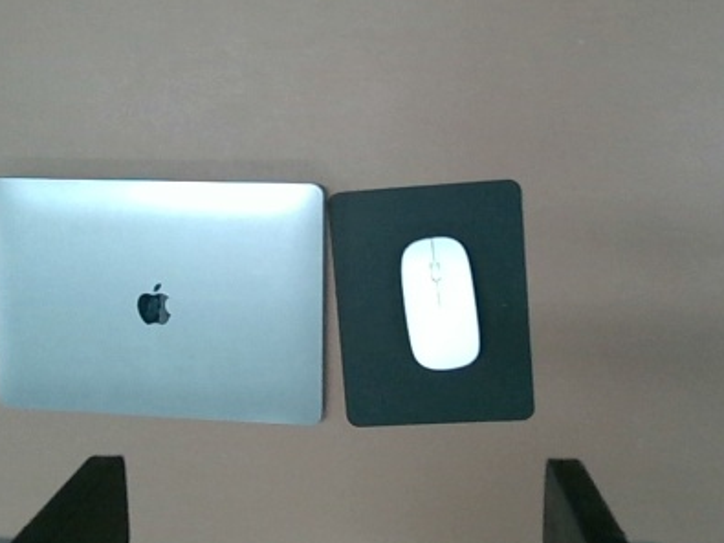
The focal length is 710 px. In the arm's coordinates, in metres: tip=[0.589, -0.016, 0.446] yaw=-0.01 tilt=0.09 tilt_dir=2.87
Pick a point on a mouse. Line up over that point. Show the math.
Mouse: at (437, 268)
Going straight down, the gripper lands at: (414, 266)
Error right in the picture ≈ 0.019 m
Error up in the picture ≈ -0.002 m
Picture right, in the arm's axes = (cos(yaw), sin(yaw)) = (cos(-0.01), sin(-0.01)) = (1.000, -0.010)
Picture up, in the arm's axes = (-sin(yaw), cos(yaw)) = (0.010, 1.000)
Move = error right × picture right + error up × picture up = 0.019 × (1.000, -0.010) + (-0.002) × (0.010, 1.000) = (0.019, -0.002) m
Goal = tip + move = (0.589, -0.016) + (0.019, -0.002) = (0.608, -0.018) m
Length of the move = √(0.019² + (-0.002)²) = 0.019 m
Lined up to begin with (within 0.02 m)? 0.019 < 0.02, so yes
